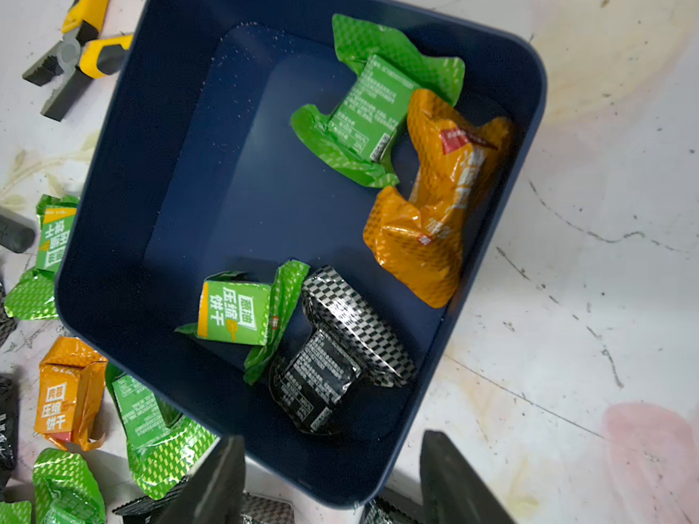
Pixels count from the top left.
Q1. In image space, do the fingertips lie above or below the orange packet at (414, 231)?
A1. The fingertips appear below the orange packet at (414, 231) in the shot.

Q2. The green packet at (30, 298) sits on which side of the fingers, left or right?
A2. For the green packet at (30, 298), it's left.

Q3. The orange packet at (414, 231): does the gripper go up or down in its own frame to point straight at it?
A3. It's up.

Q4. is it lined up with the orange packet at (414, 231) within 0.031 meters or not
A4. No.

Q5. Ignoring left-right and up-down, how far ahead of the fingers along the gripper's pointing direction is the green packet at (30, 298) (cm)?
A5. Still 13.5 centimeters.

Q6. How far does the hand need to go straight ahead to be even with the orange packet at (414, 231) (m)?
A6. 0.090 meters forward.

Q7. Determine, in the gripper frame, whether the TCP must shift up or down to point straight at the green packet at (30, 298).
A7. The gripper should go down.

